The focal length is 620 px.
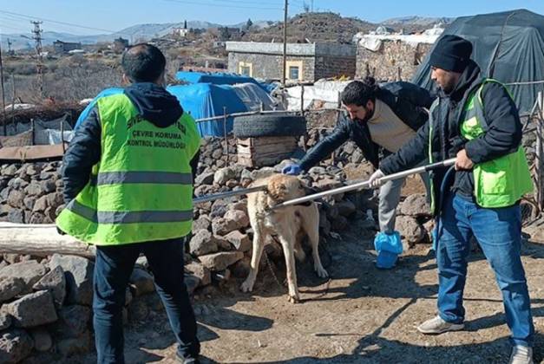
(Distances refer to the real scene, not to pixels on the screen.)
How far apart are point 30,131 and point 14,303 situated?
16216 mm

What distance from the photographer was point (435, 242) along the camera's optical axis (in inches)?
165

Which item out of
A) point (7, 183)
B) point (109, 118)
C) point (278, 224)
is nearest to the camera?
point (109, 118)

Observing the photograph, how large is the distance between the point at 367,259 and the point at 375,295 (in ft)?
3.16

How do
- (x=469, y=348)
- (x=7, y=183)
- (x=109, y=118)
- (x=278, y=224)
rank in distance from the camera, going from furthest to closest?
1. (x=7, y=183)
2. (x=278, y=224)
3. (x=469, y=348)
4. (x=109, y=118)

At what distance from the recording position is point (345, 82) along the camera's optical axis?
84.4ft

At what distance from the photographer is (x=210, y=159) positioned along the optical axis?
13.5m

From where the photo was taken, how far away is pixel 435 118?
3939mm

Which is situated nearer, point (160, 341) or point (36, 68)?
point (160, 341)

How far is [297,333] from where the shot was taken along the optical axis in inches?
180

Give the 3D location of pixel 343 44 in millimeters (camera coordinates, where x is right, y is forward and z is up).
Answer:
(4152, 36156, 8025)

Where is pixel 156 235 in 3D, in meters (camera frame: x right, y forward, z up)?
(-0.63, 3.39, -0.29)

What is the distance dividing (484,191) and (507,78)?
1195 cm

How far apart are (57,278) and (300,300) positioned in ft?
6.51

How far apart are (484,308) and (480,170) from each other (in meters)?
1.58

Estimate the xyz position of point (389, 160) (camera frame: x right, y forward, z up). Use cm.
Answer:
(84, 439, 15)

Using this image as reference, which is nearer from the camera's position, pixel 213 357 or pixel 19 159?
pixel 213 357

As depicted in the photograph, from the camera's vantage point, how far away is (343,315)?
16.0 ft

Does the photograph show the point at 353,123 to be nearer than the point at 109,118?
No

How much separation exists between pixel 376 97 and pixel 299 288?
181cm

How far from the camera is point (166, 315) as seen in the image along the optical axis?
4.74m

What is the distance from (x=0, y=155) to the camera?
15336 millimetres

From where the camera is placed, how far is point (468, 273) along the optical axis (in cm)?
560
